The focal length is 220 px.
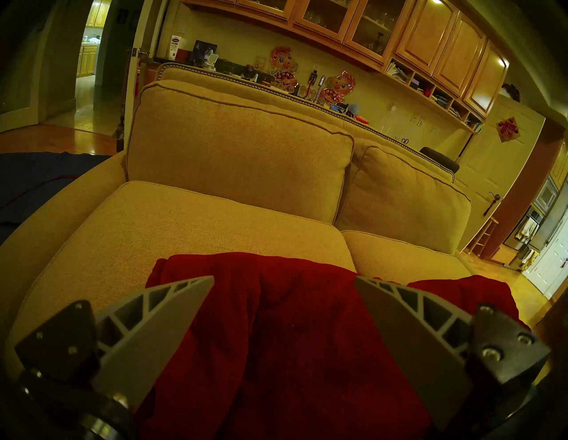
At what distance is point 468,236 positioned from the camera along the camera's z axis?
225.6 cm

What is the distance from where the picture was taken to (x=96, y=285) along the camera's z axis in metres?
0.252

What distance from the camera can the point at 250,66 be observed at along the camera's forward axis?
5.826 ft

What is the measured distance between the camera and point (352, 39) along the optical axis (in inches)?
57.88

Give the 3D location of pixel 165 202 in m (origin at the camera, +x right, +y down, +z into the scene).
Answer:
(-0.257, -0.040, 0.447)

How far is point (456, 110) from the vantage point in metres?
1.867

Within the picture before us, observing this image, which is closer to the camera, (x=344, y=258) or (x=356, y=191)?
(x=344, y=258)

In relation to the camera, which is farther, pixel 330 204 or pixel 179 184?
pixel 330 204

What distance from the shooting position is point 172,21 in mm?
1463

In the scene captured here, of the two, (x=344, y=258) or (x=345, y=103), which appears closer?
(x=344, y=258)

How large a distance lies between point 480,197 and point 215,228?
301.2 centimetres

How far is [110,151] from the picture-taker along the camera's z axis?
1458 mm

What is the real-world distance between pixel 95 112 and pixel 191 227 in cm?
252.9

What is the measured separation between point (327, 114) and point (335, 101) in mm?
1473

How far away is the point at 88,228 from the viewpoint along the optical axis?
328 millimetres

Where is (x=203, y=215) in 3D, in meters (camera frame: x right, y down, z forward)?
(-0.171, -0.013, 0.453)

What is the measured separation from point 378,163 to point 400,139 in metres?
2.001
